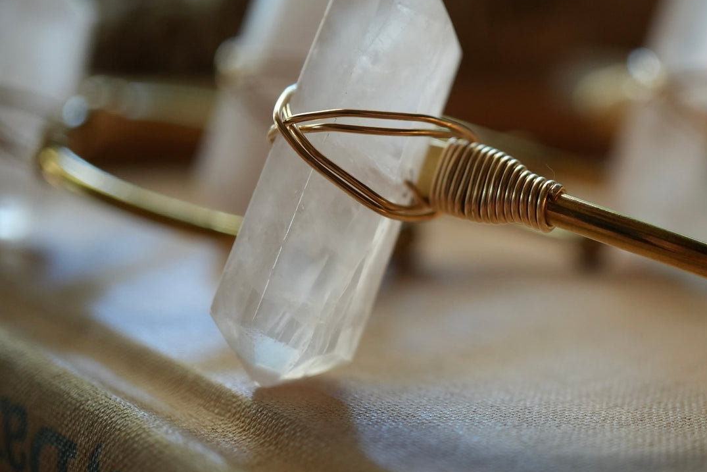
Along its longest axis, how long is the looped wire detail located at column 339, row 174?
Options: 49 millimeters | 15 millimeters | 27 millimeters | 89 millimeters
15 millimeters
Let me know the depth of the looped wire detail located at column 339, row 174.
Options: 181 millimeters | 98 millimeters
98 millimeters
